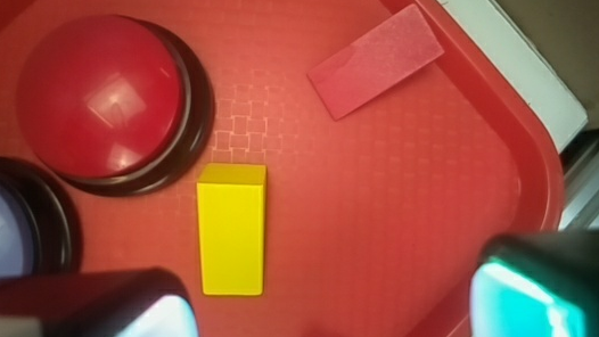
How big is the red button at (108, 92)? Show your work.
True size ≈ 7.1 cm
Opposite edges: (24, 135), (173, 60)
Size in the image = √((173 − 24)² + (135 − 60)²) = 167 px
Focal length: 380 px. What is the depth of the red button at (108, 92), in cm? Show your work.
Distance from the camera = focal length × true size / size in the image = 380 × 7.1 / 167 = 16.2 cm
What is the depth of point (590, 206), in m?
0.22
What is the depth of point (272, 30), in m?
0.20
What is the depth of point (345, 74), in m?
0.20
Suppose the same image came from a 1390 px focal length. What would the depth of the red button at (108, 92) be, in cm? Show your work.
Distance from the camera = focal length × true size / size in the image = 1390 × 7.1 / 167 = 59.1 cm
